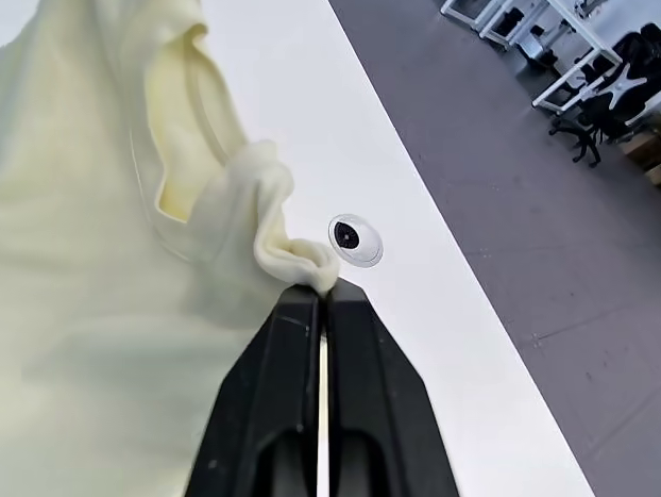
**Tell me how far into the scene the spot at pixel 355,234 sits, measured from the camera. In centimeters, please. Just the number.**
31.2

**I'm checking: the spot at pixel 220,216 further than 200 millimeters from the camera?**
no

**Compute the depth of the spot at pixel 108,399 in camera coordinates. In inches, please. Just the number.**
6.2

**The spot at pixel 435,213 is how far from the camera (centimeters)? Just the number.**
39.1

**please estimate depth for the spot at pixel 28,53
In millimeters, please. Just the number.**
167

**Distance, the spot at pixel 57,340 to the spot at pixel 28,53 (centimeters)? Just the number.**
14.9

